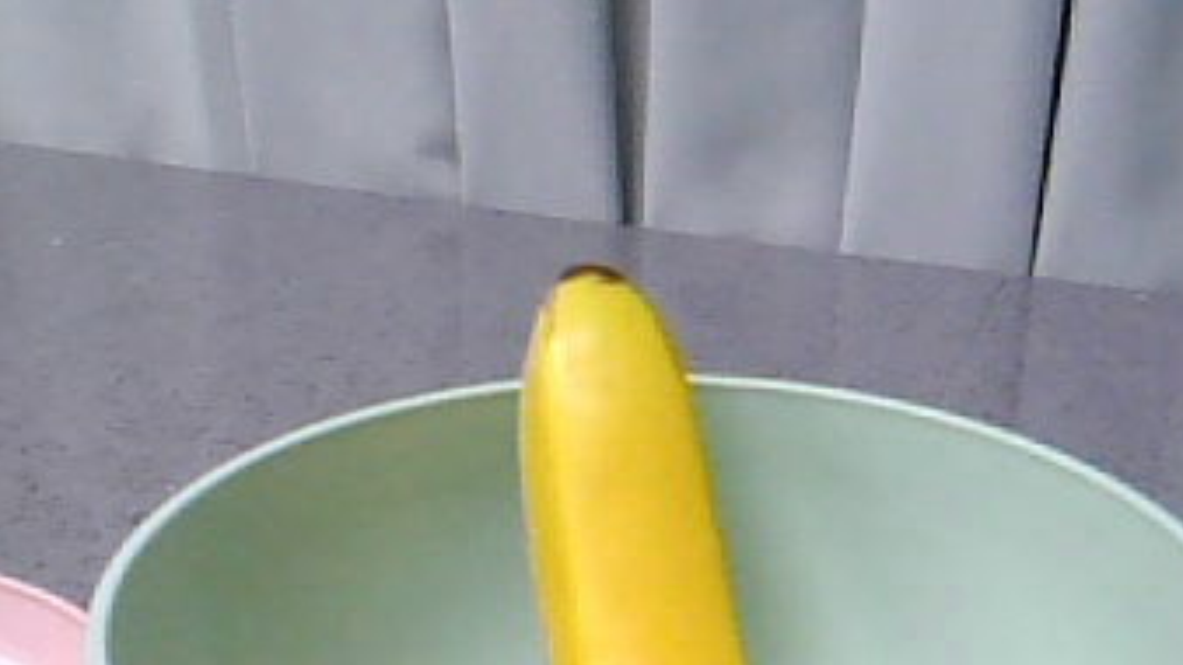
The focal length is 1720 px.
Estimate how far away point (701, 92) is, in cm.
79.8
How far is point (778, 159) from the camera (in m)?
0.81
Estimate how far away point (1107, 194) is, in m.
0.76
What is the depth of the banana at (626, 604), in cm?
33.7
